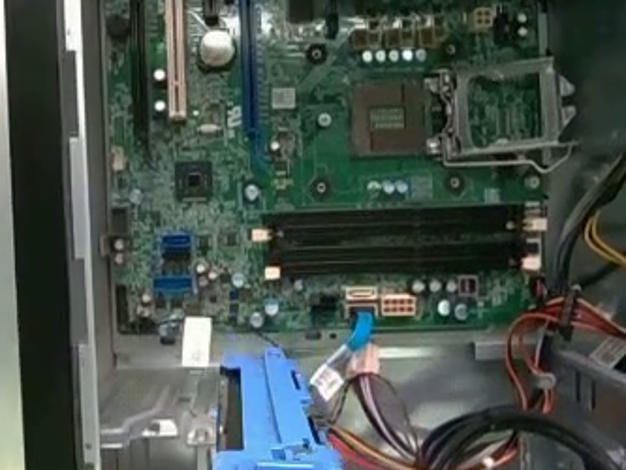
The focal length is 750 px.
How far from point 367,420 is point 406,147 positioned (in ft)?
0.513

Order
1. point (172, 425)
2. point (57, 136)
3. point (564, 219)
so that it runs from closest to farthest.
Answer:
1. point (57, 136)
2. point (172, 425)
3. point (564, 219)

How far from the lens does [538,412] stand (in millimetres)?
382

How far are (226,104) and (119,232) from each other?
9.4 centimetres

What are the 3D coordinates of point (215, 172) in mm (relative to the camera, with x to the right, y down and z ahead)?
(-56, -36, 418)

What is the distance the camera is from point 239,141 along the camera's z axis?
1.373 feet

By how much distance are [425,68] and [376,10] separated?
43mm

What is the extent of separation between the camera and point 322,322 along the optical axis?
0.424 m

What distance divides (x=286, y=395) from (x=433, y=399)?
26.7 centimetres

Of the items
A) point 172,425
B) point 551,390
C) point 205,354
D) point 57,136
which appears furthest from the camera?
point 551,390

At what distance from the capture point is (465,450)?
0.400 m

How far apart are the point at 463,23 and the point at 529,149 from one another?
0.264 feet

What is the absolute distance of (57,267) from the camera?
25.9cm

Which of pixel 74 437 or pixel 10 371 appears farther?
pixel 10 371

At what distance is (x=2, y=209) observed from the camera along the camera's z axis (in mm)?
429

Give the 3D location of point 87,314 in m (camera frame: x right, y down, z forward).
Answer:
(-0.083, 0.029, 0.267)

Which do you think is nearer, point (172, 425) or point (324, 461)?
point (324, 461)

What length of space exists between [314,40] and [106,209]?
15.1 cm

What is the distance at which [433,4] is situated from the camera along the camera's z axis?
0.423m

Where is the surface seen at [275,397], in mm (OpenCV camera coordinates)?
(-10, 42, 190)

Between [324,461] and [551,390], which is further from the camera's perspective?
[551,390]

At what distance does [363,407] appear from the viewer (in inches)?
16.42

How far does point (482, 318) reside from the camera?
0.433 m
